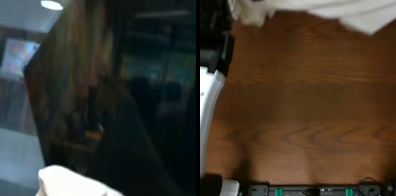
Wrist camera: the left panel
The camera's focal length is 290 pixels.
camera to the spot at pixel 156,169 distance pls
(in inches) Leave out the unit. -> 15.0
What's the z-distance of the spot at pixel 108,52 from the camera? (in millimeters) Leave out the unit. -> 382
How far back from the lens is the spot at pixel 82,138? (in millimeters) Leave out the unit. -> 391
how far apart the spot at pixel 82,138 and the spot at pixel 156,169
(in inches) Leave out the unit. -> 4.2
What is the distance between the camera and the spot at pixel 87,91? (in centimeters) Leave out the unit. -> 38.7
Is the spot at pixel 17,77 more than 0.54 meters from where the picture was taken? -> No.
